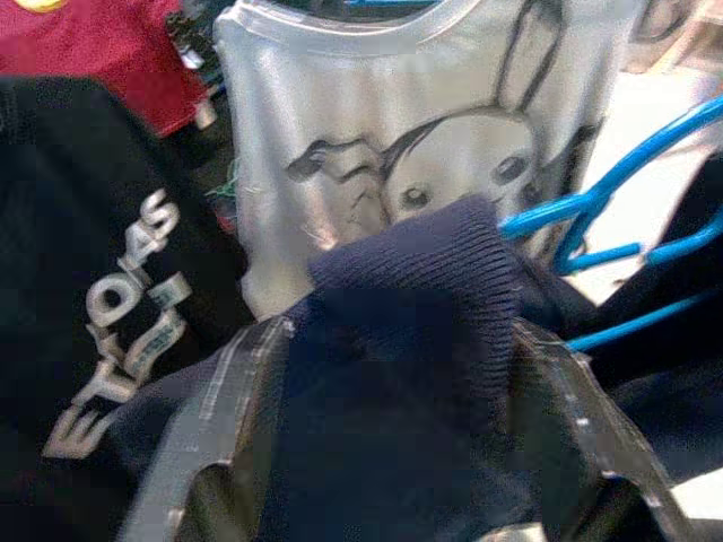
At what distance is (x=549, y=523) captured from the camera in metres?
0.08

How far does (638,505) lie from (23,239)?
290mm

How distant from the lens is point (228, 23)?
39.6 centimetres

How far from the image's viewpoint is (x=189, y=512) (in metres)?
0.06

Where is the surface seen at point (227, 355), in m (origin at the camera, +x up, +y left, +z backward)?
(-0.016, 0.025, -0.087)

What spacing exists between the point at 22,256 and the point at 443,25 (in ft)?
1.14

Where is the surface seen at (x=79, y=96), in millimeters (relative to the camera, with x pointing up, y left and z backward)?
(110, 179, -295)

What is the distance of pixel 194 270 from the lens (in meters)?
0.40

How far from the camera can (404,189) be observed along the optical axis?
0.52 meters

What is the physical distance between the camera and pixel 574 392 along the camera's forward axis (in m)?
0.08

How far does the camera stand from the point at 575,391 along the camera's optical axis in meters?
0.08

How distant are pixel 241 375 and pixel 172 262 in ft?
1.05

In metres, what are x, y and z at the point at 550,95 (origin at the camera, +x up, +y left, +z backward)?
(0.161, -0.177, -0.426)

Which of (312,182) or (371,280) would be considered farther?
(312,182)

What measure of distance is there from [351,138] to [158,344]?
268mm

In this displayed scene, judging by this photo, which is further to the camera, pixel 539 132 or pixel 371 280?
pixel 539 132

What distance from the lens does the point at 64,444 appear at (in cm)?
26.0

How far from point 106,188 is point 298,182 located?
0.772 ft

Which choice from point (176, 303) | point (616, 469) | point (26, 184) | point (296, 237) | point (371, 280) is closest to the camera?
point (616, 469)

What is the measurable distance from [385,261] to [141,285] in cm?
30.0

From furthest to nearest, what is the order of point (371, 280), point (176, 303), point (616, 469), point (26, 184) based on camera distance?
point (176, 303)
point (26, 184)
point (371, 280)
point (616, 469)

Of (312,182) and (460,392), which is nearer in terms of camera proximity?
(460,392)

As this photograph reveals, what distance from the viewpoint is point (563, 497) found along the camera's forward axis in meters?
0.07
